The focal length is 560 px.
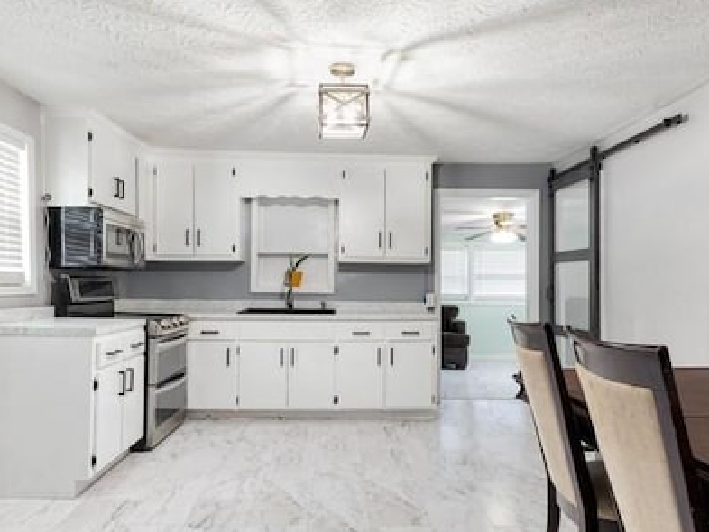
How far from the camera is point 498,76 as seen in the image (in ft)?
10.5

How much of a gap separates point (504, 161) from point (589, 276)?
4.48 feet

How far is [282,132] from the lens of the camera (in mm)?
4301

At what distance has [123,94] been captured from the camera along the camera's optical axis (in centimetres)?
349

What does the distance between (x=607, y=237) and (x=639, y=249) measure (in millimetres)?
458

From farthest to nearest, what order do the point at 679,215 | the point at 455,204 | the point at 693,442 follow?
the point at 455,204, the point at 679,215, the point at 693,442

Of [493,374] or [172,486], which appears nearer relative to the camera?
[172,486]

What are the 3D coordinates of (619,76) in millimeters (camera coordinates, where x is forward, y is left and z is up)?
(3253, -1470, 1050)

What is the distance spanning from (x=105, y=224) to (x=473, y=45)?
2681 mm

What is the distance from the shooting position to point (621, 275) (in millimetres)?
4255

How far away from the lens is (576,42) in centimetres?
277

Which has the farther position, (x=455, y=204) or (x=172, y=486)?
(x=455, y=204)

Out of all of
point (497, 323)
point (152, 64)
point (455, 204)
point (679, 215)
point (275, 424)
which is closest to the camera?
point (152, 64)

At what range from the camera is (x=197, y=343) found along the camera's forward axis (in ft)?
14.9

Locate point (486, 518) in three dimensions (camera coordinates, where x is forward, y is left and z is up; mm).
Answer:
(2729, -633, -1226)

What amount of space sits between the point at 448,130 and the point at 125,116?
2.34 meters

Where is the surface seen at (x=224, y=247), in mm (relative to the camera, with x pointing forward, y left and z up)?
(4888, 1142, 152)

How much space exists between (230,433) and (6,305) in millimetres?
1785

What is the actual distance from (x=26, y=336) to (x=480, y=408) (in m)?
3.80

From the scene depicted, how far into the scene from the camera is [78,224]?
146 inches

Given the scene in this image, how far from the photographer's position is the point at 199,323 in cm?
457

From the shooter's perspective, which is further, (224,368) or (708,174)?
(224,368)

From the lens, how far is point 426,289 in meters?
5.32
